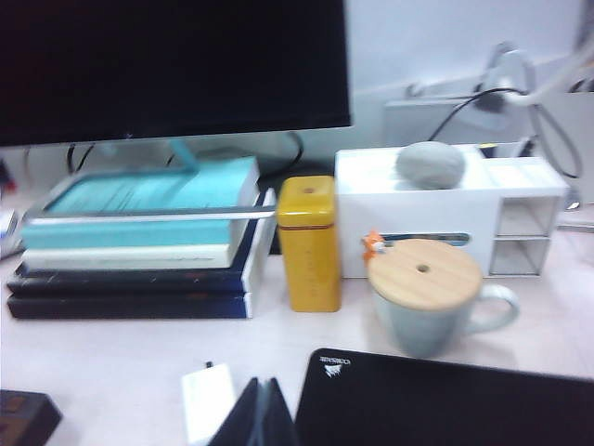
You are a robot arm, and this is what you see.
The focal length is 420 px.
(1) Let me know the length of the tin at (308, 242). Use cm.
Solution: 15.3 cm
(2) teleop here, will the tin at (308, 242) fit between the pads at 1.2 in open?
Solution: no
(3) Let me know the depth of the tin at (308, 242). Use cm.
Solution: 42.9 cm
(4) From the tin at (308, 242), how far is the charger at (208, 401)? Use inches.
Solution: 6.8 in
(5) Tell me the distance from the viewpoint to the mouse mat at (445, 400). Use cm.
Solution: 37.7 cm
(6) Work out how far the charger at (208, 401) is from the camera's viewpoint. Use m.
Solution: 0.376 m
